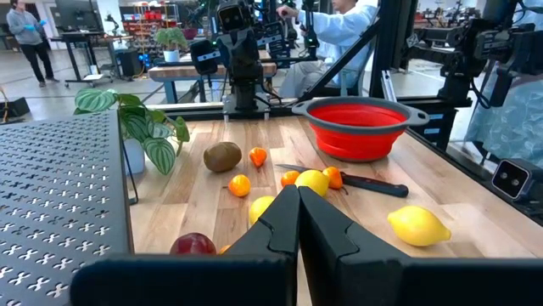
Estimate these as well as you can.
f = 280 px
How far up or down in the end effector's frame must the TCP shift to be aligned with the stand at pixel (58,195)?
2.3cm down
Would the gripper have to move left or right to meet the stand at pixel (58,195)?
left
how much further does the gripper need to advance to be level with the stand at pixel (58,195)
~4.8cm
